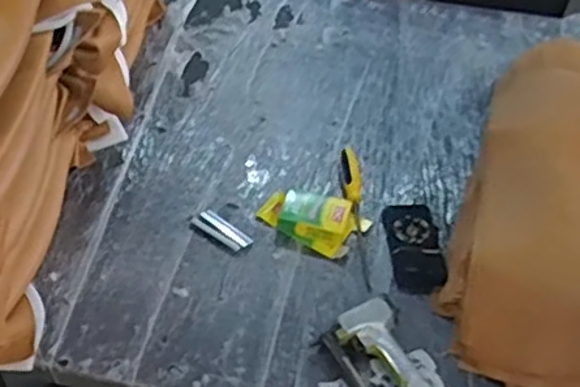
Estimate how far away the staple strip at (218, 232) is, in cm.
122.0
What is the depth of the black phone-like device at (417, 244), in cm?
121.5
